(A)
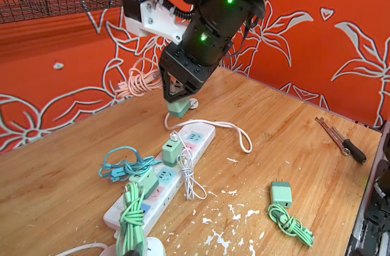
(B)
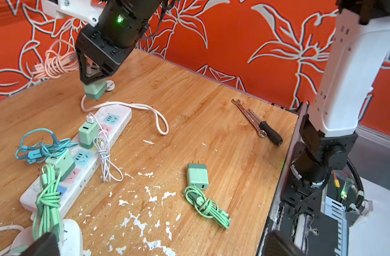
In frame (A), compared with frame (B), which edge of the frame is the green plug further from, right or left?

Left

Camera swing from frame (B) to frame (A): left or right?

Left

